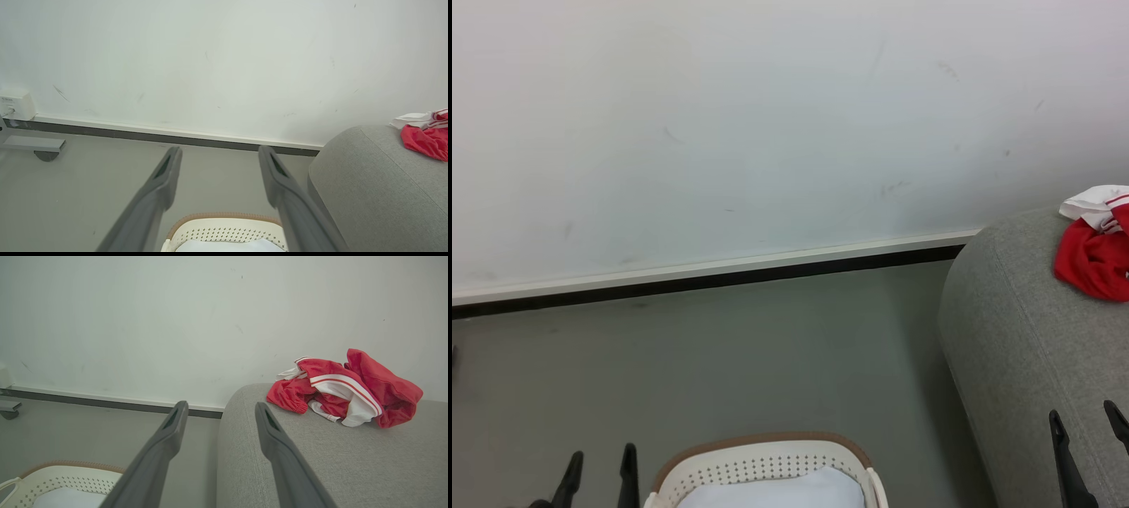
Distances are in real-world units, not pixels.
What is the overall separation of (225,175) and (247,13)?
21.47 inches

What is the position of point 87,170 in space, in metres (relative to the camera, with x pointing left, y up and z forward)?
(0.460, -0.149, 0.607)

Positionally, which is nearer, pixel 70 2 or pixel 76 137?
pixel 70 2

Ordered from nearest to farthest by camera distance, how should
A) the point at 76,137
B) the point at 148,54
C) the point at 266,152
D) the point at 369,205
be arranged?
1. the point at 266,152
2. the point at 369,205
3. the point at 148,54
4. the point at 76,137

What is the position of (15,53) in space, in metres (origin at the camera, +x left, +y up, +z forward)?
(0.644, 0.227, 0.542)

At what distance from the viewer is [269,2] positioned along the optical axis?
56.1 cm

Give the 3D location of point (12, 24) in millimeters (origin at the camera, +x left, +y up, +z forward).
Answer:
(602, 294, 500)

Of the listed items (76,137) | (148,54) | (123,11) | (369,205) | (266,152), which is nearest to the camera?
(266,152)

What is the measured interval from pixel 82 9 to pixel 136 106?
1.042 feet

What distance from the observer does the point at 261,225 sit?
0.452 meters

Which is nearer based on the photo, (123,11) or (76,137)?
(123,11)

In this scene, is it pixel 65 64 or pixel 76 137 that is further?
pixel 76 137

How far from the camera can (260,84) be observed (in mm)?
704

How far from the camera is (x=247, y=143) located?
846 mm

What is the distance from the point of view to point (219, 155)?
0.817 metres

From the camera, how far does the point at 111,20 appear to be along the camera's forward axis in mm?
534

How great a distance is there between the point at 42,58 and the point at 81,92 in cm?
14.4

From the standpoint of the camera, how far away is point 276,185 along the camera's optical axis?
0.081m

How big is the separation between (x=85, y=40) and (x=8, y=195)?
0.501 m

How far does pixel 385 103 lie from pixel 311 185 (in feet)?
1.674

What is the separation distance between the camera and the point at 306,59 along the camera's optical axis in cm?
67.0

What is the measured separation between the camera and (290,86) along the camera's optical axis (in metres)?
0.722

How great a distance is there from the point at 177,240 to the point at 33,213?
41.9 cm
